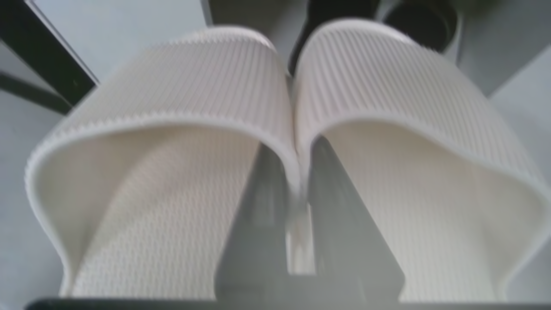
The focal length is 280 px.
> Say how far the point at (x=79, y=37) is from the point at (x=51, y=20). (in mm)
33 mm
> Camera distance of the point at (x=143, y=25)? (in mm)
302 mm
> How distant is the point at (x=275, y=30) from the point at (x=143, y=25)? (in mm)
234 mm
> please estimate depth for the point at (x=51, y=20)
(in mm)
353 mm
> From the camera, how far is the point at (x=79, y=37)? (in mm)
363 mm
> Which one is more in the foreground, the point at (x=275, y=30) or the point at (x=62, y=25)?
The point at (x=62, y=25)
